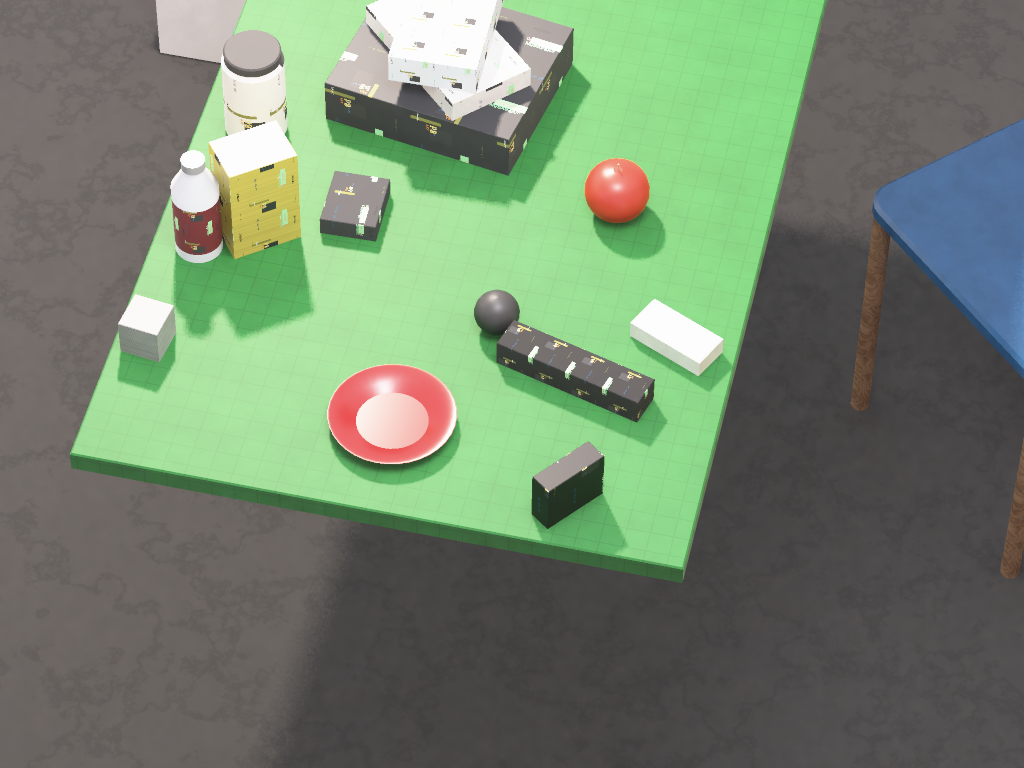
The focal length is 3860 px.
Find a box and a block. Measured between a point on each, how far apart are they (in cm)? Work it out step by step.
Box: at (257, 188), depth ≈ 476.7 cm
Block: at (147, 328), depth ≈ 470.3 cm
Offset in the image plane ≈ 21.7 cm
Depth offset = 476.7 - 470.3 = 6.4 cm
Total distance = √(offset in the image plane² + depth offset²) = √(21.7² + 6.4²) = 22.6 cm
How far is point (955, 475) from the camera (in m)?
5.840
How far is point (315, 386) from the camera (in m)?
4.714
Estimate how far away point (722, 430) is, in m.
5.891
